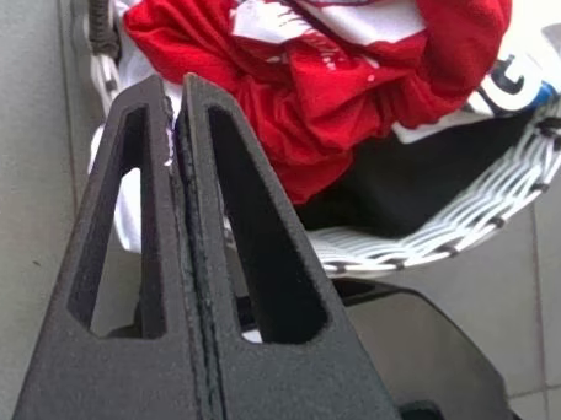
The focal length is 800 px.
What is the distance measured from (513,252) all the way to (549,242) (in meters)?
0.087

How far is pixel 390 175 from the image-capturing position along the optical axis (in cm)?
60.3

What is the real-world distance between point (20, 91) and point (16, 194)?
10.3 cm

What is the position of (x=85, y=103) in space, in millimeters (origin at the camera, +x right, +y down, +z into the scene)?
(-196, -107, 782)

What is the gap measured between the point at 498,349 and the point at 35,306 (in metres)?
0.627

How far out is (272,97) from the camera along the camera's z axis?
0.464 metres

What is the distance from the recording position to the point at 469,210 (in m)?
0.631

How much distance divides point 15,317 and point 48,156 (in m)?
0.165

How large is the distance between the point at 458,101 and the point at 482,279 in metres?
0.636

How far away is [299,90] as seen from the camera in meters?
0.446

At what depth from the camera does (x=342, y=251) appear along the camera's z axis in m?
0.586

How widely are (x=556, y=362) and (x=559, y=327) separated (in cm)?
5.0

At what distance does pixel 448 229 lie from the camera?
0.619 meters

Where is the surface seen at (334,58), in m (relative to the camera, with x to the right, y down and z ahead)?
(0.027, -0.084, 0.448)

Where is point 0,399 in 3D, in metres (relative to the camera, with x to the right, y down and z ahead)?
(-0.274, 0.189, 0.764)

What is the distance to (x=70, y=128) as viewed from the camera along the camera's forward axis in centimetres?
78.7

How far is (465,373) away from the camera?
2.309 feet

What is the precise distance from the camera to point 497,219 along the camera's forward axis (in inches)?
24.07
